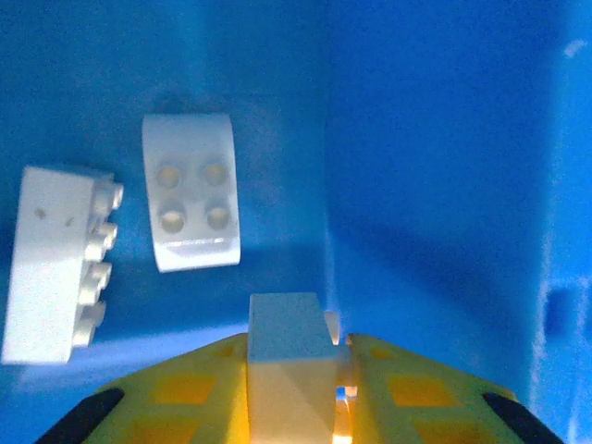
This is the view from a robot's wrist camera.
Q1. Please tell me the depth of pixel (90, 296) as seen from the camera. Round it. Don't use digits.
A1. Twelve centimetres

Q2. Straight-line distance, the white brick seen at (282, 365) to pixel (471, 327)? Round it. Don't use digits.
A2. Four centimetres

Q3. Give me the range from the camera to pixel (554, 109). Round it. Don't use digits.
A3. Six centimetres

Q4. Not the pixel distance, the real one: how far is pixel (398, 14) from pixel (90, 296)? Round it. Don't use digits.
A4. Thirteen centimetres

Q5. How far is the white brick seen at (282, 365) from where the picture was taken? Round it. Don't use digits.
A5. Seven centimetres

